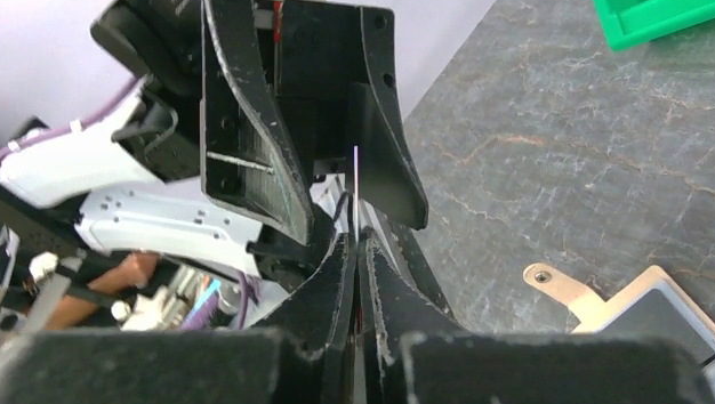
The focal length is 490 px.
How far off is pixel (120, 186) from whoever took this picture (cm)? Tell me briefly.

In camera coordinates, pixel (120, 186) has a depth of 51.4 centimetres.

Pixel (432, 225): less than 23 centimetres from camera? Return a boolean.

False

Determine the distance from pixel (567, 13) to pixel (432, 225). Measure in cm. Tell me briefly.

Taking depth into account, pixel (567, 13) and pixel (432, 225) are 27.0 centimetres apart.

